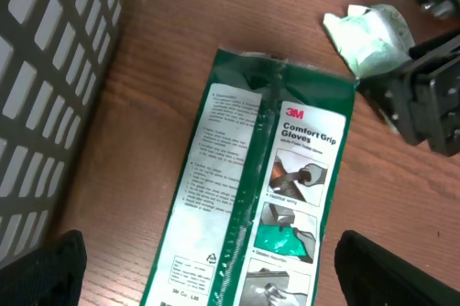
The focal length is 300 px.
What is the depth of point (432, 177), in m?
0.288
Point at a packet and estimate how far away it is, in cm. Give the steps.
Position in the image: (239, 249)
Endpoints: (181, 175), (329, 205)
Size in pixels = sqrt((329 - 181)^2 + (205 - 175)^2) = 151 px
Actual size: about 13.1 cm
Distance from the camera = focal length * actual size / size in pixels = 300 * 13.1 / 151 = 26.0 cm
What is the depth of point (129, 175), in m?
0.270
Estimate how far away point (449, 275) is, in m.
0.269
